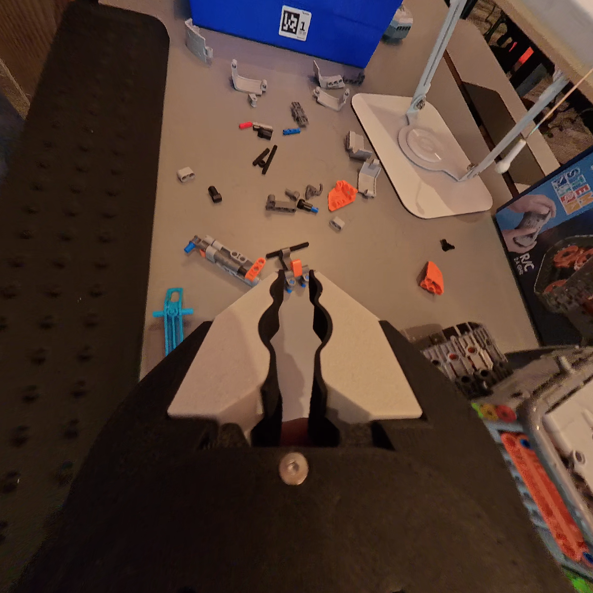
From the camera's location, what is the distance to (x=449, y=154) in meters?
0.38

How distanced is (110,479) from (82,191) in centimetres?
22.9

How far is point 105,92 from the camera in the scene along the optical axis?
0.23 m

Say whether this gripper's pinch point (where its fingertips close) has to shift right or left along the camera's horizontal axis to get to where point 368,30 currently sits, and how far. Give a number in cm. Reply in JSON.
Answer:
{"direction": "right", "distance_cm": 10.4}

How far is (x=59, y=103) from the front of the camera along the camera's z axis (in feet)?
0.71

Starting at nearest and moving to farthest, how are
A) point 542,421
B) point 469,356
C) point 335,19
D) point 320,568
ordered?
point 320,568 → point 542,421 → point 469,356 → point 335,19

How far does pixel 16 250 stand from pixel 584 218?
1.668ft

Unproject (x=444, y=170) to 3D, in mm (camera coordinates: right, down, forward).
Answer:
(212, -181, 356)

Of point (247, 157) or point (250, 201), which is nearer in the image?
point (250, 201)

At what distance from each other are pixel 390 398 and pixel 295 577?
42 mm

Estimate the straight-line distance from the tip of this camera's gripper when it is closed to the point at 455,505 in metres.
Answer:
0.12

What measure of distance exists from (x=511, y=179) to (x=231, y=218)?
465 millimetres

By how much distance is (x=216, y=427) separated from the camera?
6.2cm

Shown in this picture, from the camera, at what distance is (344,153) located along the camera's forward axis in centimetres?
32.5

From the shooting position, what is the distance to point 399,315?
0.844 ft

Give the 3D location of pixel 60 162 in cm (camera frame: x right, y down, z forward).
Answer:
(-18.8, -10.7, 19.9)

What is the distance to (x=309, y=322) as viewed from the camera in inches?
9.02

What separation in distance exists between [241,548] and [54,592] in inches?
1.05

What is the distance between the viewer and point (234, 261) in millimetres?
218

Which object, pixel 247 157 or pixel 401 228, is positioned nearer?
pixel 247 157

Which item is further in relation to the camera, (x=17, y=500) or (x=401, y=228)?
(x=401, y=228)

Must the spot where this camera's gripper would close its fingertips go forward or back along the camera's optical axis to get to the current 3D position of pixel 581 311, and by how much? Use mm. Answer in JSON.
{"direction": "forward", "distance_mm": 107}

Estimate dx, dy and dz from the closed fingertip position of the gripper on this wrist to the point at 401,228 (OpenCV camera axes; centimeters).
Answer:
(12.7, -6.8, 15.1)

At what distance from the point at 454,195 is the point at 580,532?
35.6 centimetres

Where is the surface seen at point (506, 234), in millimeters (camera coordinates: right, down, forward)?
(285, -83, 337)

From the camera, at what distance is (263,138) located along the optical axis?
0.30 meters

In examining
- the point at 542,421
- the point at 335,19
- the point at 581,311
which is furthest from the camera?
the point at 335,19
